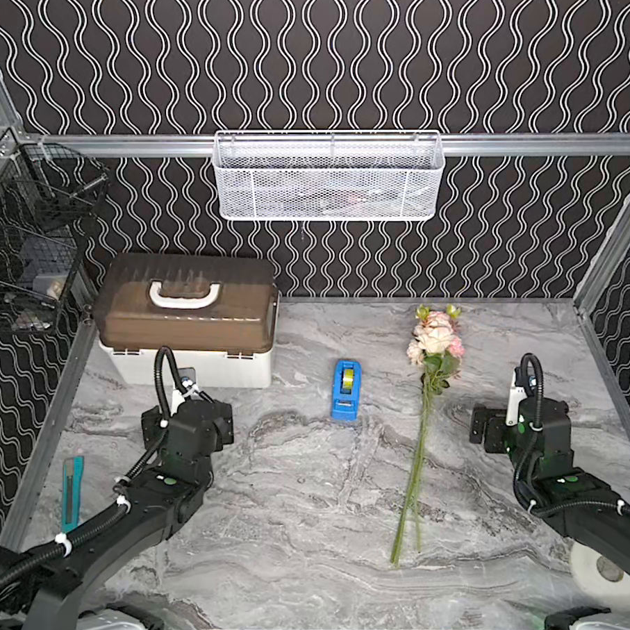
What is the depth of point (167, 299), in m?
0.932
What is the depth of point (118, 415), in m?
1.034
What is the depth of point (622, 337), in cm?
112.2
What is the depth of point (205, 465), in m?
0.702
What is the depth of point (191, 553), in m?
0.861
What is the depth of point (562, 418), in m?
0.661
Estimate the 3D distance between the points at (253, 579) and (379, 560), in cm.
20.7
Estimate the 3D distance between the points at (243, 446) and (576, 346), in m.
0.760
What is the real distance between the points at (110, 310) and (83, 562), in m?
0.619
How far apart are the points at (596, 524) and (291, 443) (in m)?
0.547
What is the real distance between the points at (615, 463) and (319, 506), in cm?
56.0
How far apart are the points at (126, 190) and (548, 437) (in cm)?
89.2
